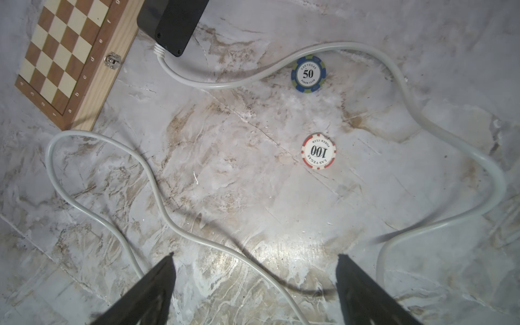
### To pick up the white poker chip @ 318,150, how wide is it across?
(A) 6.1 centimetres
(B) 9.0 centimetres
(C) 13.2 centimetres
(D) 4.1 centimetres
D

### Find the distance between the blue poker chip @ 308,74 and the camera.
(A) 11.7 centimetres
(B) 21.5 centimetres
B

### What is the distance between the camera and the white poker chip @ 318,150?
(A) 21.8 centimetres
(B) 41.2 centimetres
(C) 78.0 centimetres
A

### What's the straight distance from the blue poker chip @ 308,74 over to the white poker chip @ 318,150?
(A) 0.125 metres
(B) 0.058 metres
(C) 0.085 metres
C

